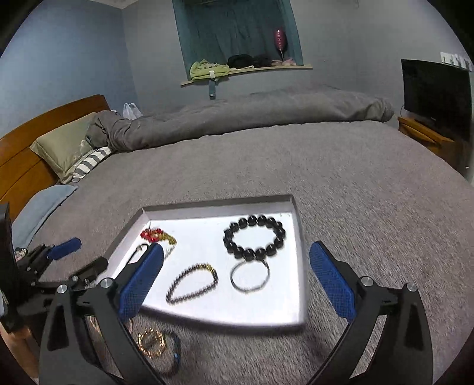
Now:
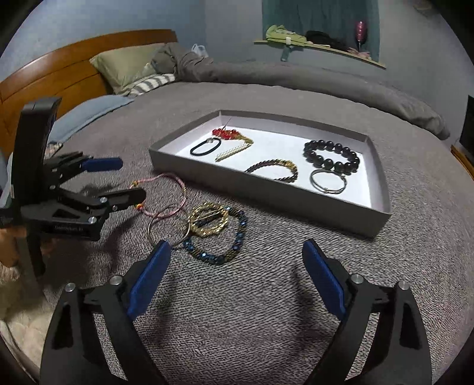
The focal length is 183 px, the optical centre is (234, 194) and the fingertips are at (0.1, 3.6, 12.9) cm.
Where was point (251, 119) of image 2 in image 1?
[173, 210]
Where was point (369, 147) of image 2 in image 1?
[294, 208]
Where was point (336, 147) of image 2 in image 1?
[259, 220]
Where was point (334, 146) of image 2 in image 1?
[256, 219]
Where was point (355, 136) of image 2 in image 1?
[279, 199]
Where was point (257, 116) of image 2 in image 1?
[176, 207]
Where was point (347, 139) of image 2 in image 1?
[271, 205]
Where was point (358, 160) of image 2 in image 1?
[283, 231]
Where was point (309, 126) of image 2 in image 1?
[227, 205]
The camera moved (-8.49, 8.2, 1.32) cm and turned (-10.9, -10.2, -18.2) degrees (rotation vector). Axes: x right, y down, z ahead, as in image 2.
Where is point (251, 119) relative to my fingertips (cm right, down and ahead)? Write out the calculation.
In image 1: (173, 210)
Lens distortion: too large to triangulate
Estimated depth ≈ 32.4 cm
Right of the camera ≈ 3.3 cm
Down from the camera ≈ -14.2 cm
Offset = (right, down, depth) − fingertips = (3.3, -14.2, 32.4) − (0.1, 3.6, 12.9) = (3.2, -17.8, 19.5) cm
Between the fingers? no
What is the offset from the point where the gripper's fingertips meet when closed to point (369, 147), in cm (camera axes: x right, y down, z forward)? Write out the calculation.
In image 1: (294, 208)
Lens distortion: too large to triangulate
Estimated depth ≈ 22.1 cm
Right of the camera ≈ 21.1 cm
Down from the camera ≈ -7.4 cm
Offset = (right, down, depth) − fingertips = (21.1, -7.4, 22.1) − (0.1, 3.6, 12.9) = (21.0, -11.0, 9.2) cm
Between the fingers? no
